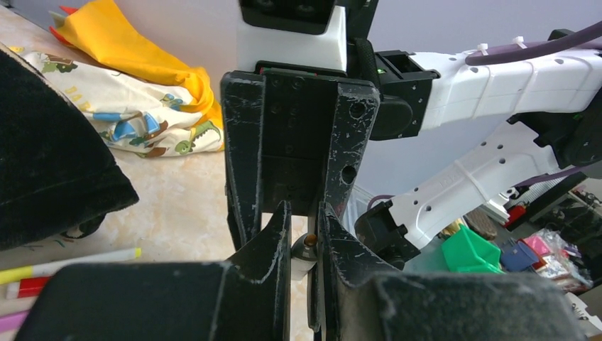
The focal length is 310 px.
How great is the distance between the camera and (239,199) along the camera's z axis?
15.4cm

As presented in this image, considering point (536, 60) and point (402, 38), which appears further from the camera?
point (402, 38)

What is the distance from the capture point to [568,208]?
4.295m

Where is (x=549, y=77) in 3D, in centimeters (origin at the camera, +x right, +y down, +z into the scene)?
(22.2, -8.5, 27.7)

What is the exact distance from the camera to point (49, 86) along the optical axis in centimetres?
25.0

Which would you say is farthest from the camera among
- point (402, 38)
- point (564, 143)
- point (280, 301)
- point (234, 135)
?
point (402, 38)

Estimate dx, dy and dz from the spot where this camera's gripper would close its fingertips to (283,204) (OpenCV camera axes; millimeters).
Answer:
(-10, -4, -10)

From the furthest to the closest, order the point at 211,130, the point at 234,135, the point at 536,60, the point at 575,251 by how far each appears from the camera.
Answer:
the point at 575,251
the point at 211,130
the point at 536,60
the point at 234,135

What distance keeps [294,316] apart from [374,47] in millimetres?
491

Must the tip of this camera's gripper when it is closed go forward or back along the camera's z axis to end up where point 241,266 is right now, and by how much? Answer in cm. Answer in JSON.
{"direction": "back", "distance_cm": 7.5}

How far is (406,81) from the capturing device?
0.241m

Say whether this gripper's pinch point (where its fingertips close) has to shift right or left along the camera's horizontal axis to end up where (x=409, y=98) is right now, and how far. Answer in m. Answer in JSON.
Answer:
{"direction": "right", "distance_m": 0.084}

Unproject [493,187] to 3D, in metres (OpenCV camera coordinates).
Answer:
(0.227, 0.021, 0.370)

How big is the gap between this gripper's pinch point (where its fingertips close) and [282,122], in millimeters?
46

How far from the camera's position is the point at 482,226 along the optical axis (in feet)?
4.257

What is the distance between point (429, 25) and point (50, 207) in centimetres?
61.6

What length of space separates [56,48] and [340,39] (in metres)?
0.591

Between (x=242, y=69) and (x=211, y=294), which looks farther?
(x=242, y=69)

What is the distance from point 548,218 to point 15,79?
5.564m

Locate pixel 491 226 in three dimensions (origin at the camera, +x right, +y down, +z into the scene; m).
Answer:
(0.865, 0.260, 1.419)

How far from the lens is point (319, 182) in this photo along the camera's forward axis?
0.558ft

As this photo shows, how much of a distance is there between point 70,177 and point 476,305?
1.029 ft

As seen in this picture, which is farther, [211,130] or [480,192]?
[211,130]

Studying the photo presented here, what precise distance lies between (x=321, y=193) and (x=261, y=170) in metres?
0.034

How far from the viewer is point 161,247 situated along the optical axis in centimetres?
36.7

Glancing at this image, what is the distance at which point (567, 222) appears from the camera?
13.992ft

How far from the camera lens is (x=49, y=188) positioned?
24.1cm
